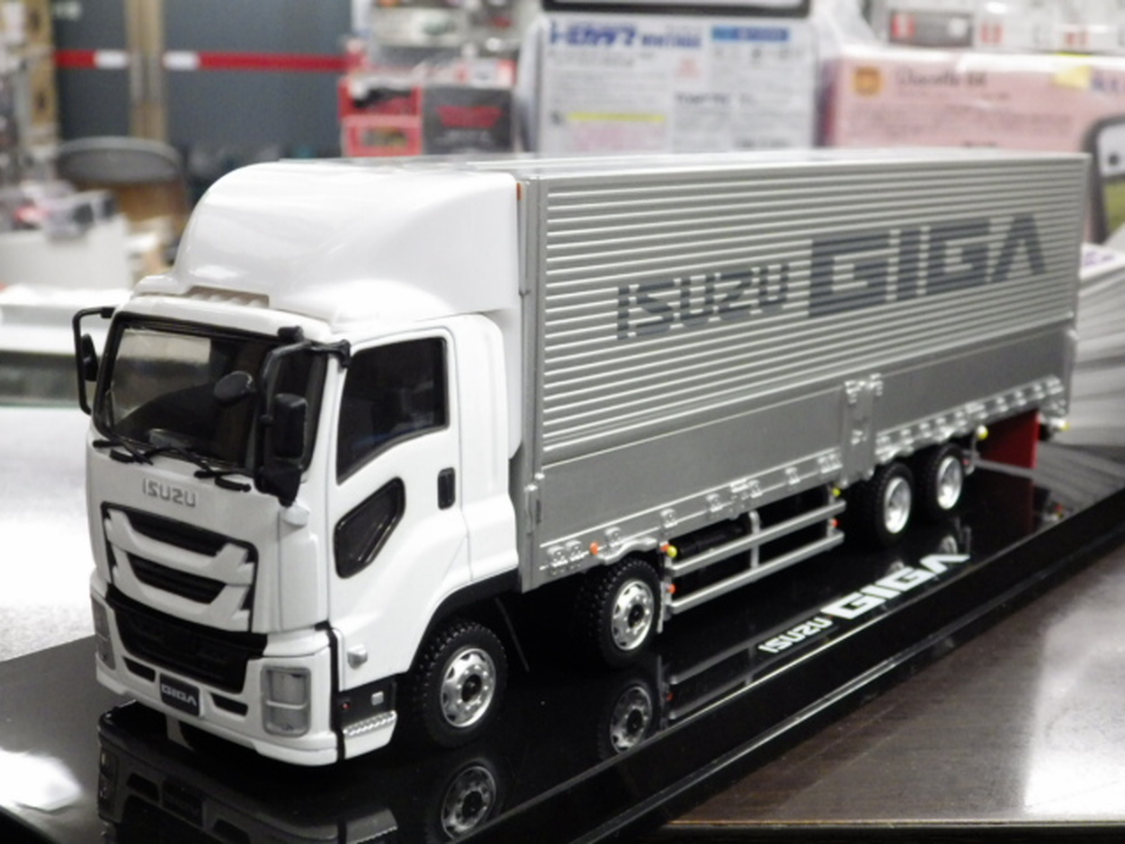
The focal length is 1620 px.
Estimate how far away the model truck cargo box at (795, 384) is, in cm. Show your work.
Endpoints: (522, 380), (1071, 380)
True size ~ 12.2 cm
Apparent size = 1071 - 522 = 549 px
Depth = focal length * true size / apparent size = 1620 * 12.2 / 549 = 36.0 cm
